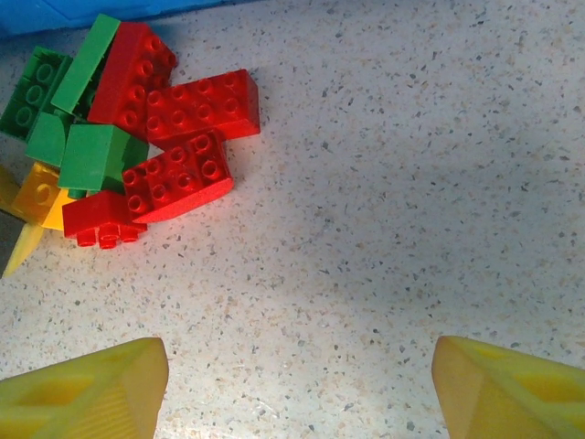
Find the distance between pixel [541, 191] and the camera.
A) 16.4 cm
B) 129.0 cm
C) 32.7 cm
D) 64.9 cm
A
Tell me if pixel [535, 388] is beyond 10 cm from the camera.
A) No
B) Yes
A
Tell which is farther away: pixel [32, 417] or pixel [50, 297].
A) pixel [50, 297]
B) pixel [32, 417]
A
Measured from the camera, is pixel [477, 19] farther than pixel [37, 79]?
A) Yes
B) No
B
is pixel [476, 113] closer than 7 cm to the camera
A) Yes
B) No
B
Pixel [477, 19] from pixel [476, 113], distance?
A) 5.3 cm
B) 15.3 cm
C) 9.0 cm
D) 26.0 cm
A
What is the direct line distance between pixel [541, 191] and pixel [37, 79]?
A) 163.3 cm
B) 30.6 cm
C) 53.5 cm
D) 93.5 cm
B
